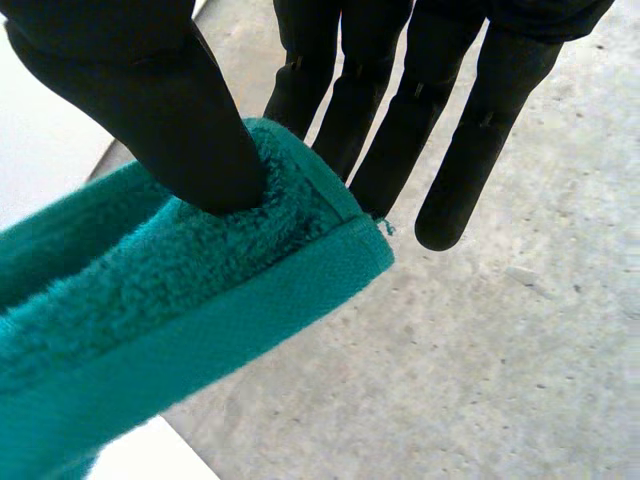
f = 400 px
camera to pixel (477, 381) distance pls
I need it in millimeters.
Looks like 597 millimeters.
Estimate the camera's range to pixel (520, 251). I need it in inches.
24.1 inches or so.
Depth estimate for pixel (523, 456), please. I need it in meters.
Close to 0.559 meters.
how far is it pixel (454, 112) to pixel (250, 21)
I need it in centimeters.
49.0 centimeters or so.
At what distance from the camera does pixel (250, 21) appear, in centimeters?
Maybe 85.0 centimeters.
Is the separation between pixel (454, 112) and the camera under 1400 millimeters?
yes
